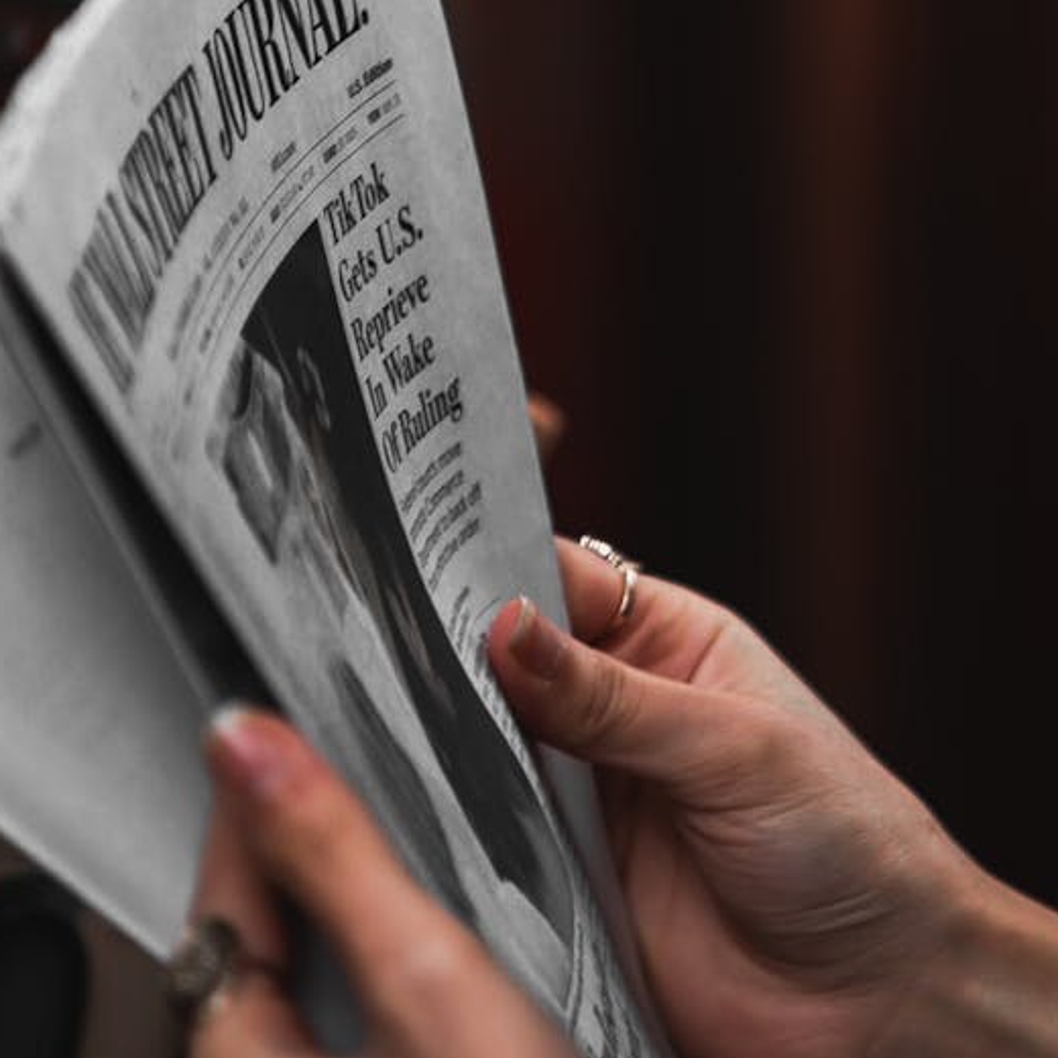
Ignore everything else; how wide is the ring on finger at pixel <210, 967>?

Best guess: 20 mm.

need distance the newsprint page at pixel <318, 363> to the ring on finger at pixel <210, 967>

Around 148 mm, point to point.

